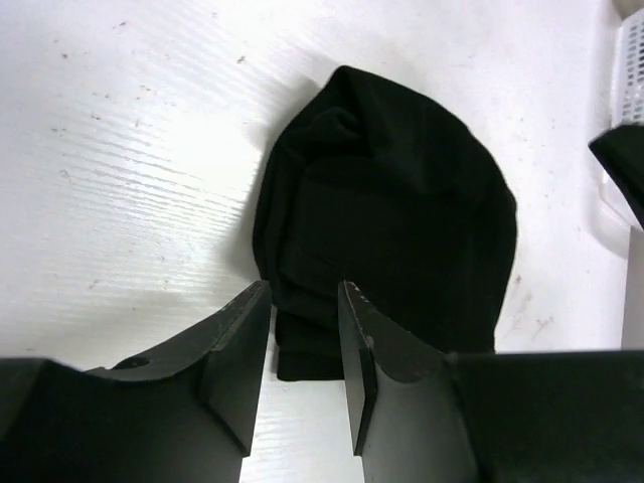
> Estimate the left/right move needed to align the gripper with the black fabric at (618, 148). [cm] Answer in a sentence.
Centering the tool tip on the black fabric at (618, 148) calls for a sideways translation of 14.4 centimetres to the right.
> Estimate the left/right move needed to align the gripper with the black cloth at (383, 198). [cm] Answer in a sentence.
Centering the tool tip on the black cloth at (383, 198) calls for a sideways translation of 4.8 centimetres to the right.
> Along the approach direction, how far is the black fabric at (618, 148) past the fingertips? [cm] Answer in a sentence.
The remaining forward travel before the fingers are even with the black fabric at (618, 148) is 6.6 centimetres.
